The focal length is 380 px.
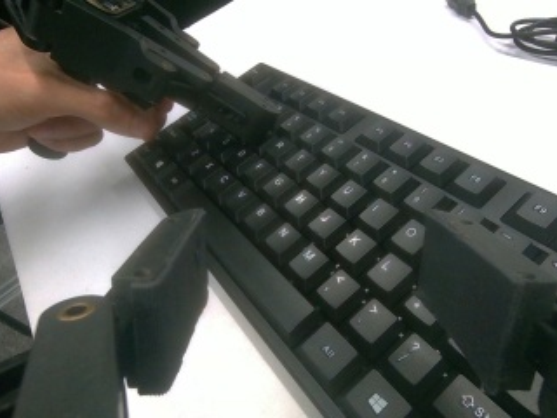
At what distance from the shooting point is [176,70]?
191 mm

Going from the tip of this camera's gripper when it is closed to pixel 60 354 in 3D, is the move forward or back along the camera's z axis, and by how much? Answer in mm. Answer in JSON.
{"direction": "back", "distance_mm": 55}

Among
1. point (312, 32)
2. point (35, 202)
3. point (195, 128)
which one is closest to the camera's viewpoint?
point (195, 128)

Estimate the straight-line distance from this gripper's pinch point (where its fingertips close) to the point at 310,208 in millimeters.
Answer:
71

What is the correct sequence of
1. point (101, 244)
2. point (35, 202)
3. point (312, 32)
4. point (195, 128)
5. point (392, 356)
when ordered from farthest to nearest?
point (312, 32) > point (35, 202) > point (195, 128) > point (101, 244) > point (392, 356)

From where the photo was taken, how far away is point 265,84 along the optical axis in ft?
0.897

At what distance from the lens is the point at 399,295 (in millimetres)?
145

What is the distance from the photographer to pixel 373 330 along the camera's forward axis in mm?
138

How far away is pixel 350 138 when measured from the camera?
211 mm

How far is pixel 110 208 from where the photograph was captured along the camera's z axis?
0.258 meters

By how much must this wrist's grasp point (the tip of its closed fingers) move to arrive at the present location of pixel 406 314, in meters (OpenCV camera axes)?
(0.038, 0.032, 0.027)

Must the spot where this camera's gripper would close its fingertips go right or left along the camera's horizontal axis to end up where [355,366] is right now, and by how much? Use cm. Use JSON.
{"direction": "right", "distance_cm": 1.8}

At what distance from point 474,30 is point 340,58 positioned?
0.330 feet

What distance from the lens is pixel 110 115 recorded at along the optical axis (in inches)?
8.24

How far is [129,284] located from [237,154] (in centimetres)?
16.6

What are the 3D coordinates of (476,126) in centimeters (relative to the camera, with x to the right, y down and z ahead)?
(11.5, -4.8, 21.8)

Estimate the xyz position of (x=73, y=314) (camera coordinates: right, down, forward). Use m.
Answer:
(-0.036, 0.019, 0.066)

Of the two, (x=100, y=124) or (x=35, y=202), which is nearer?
(x=100, y=124)

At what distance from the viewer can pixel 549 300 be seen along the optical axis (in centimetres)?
6.5

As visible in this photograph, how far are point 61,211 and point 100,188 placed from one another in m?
0.030

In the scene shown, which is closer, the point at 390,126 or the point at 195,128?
the point at 390,126

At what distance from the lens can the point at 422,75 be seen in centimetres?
26.2

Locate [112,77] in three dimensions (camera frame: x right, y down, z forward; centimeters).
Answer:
(-8.1, -6.4, 18.4)

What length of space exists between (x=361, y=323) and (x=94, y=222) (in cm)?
19.4

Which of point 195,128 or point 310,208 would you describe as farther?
point 195,128

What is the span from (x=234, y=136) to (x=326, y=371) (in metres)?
0.152

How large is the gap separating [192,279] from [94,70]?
0.145 m
